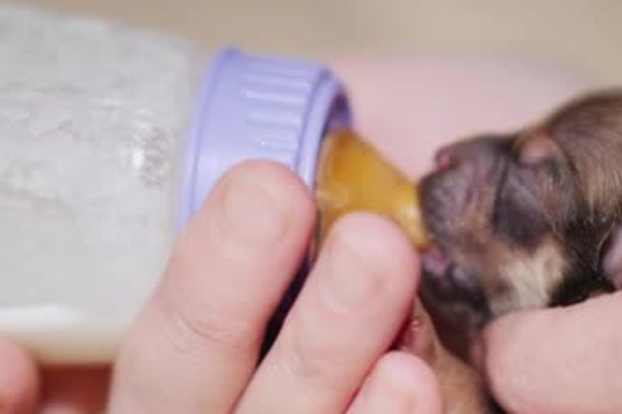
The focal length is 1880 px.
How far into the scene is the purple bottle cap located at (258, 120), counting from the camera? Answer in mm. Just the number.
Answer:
312
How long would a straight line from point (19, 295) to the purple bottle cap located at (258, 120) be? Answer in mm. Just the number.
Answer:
50
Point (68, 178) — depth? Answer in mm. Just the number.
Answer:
311
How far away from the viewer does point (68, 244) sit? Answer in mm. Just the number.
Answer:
313
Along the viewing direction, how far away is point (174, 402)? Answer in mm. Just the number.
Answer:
319
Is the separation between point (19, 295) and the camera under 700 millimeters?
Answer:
yes
